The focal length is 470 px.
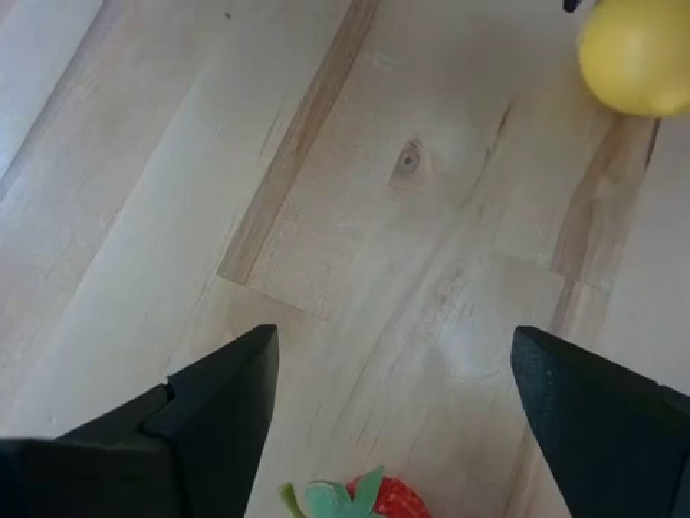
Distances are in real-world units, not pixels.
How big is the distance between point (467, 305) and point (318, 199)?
6.8 centimetres

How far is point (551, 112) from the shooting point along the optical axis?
0.18 m

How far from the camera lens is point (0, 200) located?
0.594 ft

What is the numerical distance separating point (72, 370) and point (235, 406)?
11.8cm

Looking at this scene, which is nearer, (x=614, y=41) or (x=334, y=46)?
(x=614, y=41)

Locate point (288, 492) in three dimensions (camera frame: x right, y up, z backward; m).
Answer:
(-0.019, -0.077, -0.152)

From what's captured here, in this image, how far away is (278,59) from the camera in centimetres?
19.3

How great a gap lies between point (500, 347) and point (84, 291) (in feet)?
0.50

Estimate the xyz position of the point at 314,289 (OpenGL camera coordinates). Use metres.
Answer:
(-0.011, -0.011, -0.169)

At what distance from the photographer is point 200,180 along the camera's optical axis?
0.18 m

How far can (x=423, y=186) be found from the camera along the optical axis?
0.582 ft

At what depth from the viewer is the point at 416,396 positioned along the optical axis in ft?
0.52

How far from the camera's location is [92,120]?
188mm

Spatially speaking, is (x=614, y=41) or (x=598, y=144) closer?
(x=614, y=41)

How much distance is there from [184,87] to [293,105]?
0.05 m

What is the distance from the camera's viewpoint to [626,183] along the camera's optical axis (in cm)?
17.5
